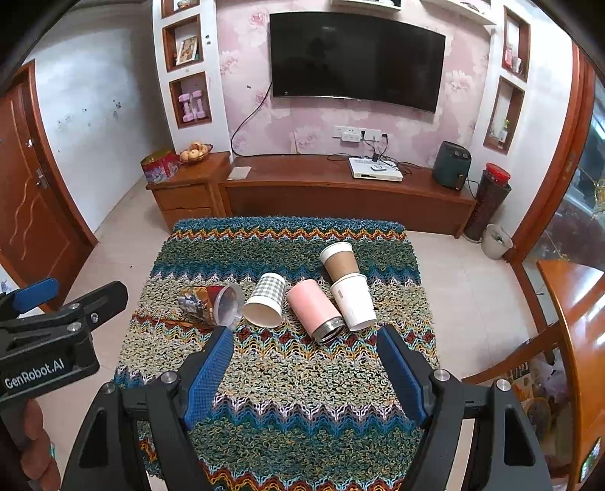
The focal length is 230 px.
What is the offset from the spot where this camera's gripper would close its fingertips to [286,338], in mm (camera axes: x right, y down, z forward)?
(-37, 91, 269)

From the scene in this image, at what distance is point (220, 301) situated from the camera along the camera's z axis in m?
0.377

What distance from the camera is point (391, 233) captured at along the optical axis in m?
0.570

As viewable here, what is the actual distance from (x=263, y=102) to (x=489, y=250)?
1.909 metres

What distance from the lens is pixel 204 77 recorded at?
1.010 meters

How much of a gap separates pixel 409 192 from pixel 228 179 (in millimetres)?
1113

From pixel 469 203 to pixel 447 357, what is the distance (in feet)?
3.330

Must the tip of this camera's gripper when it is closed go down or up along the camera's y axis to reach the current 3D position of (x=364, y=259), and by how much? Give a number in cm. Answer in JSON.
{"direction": "up", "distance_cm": 5.2}

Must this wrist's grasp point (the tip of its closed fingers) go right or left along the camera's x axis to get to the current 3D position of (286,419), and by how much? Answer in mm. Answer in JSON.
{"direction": "left", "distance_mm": 32}

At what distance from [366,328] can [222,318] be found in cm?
25.9

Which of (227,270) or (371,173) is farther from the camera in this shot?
(371,173)

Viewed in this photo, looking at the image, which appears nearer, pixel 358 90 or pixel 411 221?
pixel 358 90

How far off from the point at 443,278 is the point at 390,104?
1175mm

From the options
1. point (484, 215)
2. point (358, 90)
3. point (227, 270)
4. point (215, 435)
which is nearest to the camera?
point (215, 435)

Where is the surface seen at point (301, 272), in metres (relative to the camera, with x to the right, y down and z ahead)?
(-0.009, 0.012, 0.497)

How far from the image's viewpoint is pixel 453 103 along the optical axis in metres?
1.064

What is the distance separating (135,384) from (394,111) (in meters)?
1.788

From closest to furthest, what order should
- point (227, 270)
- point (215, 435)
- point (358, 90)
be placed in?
1. point (215, 435)
2. point (227, 270)
3. point (358, 90)

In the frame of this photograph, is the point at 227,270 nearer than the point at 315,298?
No

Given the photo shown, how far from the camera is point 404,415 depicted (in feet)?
0.997

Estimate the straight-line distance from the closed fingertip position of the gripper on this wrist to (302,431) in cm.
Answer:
27.7

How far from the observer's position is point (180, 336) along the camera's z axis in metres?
0.396

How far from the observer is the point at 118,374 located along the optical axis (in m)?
0.328

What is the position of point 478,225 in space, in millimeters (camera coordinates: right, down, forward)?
(1287, -306, 1375)

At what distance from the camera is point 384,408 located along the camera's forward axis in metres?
0.315

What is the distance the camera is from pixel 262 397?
1.092 ft

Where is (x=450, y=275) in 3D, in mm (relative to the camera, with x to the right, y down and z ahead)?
(918, 55, 1290)
